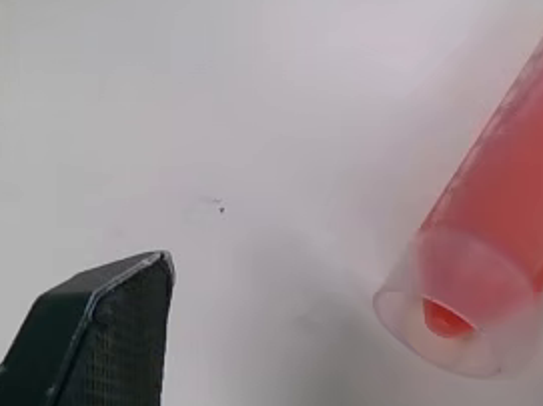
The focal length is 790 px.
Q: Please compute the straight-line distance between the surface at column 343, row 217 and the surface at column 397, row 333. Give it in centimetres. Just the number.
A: 3
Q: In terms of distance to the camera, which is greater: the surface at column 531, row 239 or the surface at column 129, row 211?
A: surface at column 129, row 211
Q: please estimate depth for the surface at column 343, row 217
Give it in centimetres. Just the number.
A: 18
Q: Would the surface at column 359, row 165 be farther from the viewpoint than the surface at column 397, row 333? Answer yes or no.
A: Yes
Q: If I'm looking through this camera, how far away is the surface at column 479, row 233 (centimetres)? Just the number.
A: 14
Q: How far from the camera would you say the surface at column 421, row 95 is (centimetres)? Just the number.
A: 19
